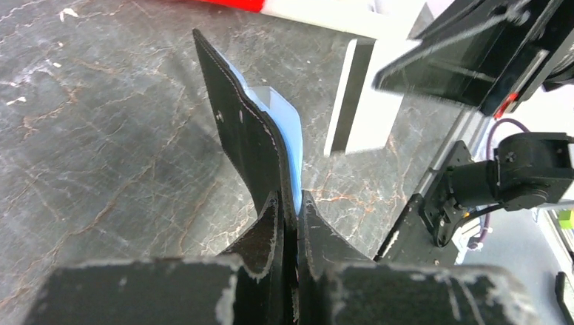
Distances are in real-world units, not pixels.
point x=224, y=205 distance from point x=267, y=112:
5.7 inches
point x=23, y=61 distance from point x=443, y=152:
20.2 inches
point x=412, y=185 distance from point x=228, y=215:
10.8 inches
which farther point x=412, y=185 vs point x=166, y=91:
Point x=412, y=185
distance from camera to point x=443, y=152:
19.7 inches
